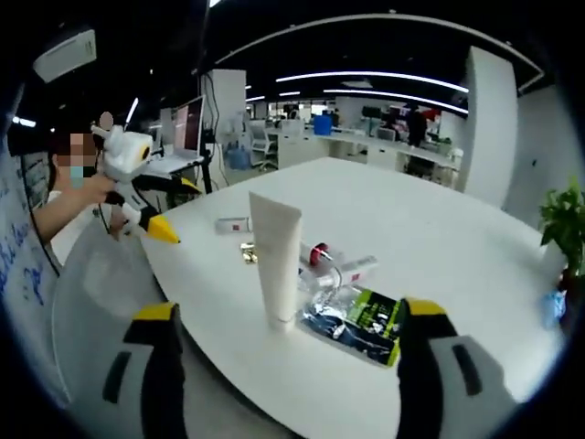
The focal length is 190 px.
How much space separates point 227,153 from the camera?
3.54 meters

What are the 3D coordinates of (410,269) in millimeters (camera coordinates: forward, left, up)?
(321, -242, -102)

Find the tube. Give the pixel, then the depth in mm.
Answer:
[274,261], 172 mm

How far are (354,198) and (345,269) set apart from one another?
1.272ft

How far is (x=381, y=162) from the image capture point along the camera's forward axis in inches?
82.96

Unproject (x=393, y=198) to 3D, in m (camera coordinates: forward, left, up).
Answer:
(0.632, -0.379, 0.075)

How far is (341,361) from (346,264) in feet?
0.53

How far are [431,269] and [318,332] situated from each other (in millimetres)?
277

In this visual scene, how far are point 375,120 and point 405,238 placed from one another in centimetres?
513.4

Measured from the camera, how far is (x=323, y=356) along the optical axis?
19.6cm

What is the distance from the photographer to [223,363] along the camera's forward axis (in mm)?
182

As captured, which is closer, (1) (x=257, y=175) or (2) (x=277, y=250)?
(2) (x=277, y=250)

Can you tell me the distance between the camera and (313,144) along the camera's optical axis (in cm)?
267.8

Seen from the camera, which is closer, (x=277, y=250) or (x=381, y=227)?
(x=277, y=250)

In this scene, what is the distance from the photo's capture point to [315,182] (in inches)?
30.05

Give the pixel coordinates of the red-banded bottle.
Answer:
(319, 256)

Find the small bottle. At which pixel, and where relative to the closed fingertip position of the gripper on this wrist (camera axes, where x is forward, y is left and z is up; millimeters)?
(233, 224), offset (316, 147, 41)

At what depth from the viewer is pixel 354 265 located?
11.95 inches

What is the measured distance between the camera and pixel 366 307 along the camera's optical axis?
0.837 ft

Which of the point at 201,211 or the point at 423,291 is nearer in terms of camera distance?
the point at 423,291
